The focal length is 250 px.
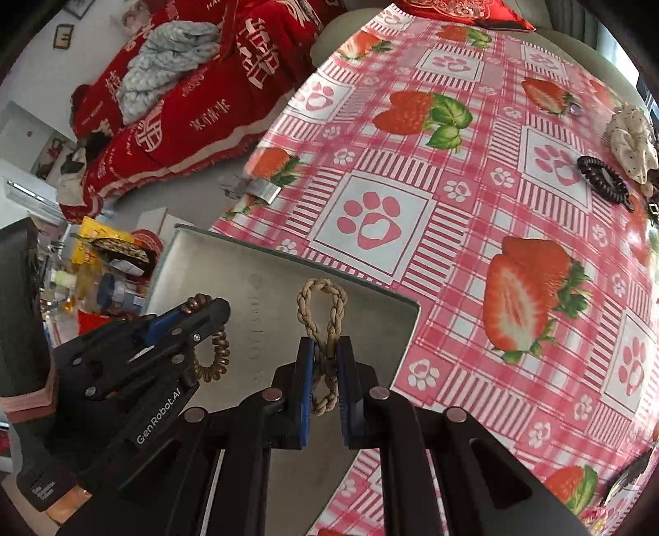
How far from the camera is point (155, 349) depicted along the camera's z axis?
0.107 m

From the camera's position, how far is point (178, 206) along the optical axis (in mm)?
1169

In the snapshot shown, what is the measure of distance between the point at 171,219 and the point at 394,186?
1115 millimetres

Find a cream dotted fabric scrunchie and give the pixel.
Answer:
(632, 142)

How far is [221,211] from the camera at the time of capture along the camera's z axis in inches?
40.32

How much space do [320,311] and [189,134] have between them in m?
1.123

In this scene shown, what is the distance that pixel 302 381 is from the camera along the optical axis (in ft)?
0.265

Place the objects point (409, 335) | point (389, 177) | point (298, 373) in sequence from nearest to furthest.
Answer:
point (298, 373) < point (409, 335) < point (389, 177)

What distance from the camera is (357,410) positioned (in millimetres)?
68

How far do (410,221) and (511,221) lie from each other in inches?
2.93

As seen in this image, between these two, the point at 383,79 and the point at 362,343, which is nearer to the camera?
the point at 362,343

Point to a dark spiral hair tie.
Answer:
[604,179]

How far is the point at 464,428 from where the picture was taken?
0.055 meters

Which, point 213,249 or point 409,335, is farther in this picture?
point 213,249

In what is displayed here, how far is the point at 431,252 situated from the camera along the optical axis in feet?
0.497

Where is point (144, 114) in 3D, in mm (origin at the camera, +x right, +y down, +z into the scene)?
(-961, -900, 881)

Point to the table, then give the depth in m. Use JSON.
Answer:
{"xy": [474, 206], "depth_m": 0.146}

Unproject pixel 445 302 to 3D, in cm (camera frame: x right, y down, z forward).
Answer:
(7.4, 1.3, 14.1)

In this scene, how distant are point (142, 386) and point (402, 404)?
0.109 meters

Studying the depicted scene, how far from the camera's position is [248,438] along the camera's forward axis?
0.054 meters
